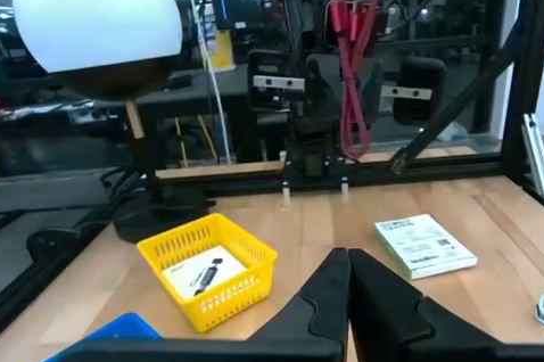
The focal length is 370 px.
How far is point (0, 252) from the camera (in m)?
2.402
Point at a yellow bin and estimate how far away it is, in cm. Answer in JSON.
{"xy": [213, 231], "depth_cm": 50.3}
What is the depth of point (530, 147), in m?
0.607
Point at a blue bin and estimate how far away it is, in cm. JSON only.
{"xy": [122, 329], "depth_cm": 32.8}
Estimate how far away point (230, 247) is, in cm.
48.9
